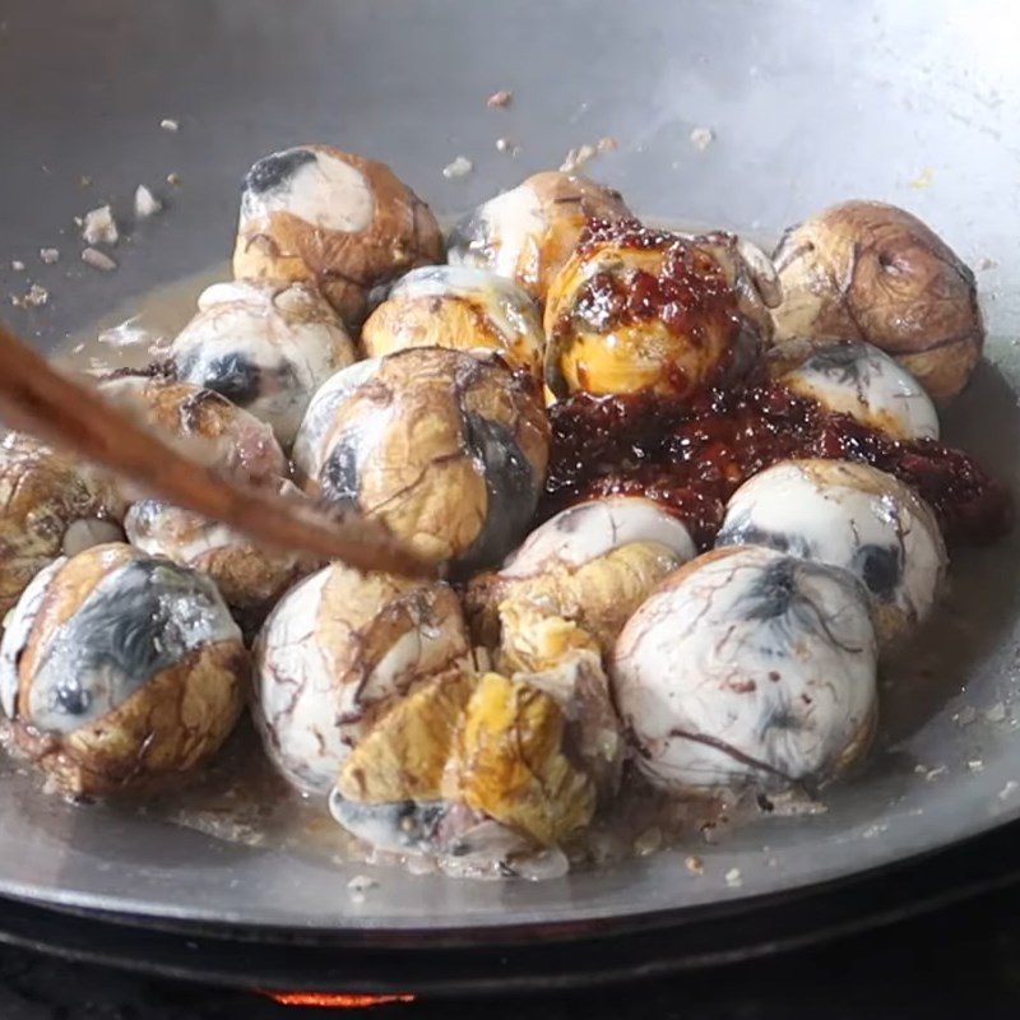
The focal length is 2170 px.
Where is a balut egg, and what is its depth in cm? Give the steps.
Location: (749, 673)
Edges: (621, 712), (874, 635)
Size in the image = √((874 - 621)² + (712 - 635)²) = 264 px
Physical size ≈ 4.6 cm
Distance = focal length · physical size / size in the image = 2170 · 4.6 / 264 = 37.8 cm
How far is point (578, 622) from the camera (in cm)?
39.7
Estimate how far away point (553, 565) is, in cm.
40.3
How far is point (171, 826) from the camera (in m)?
0.390
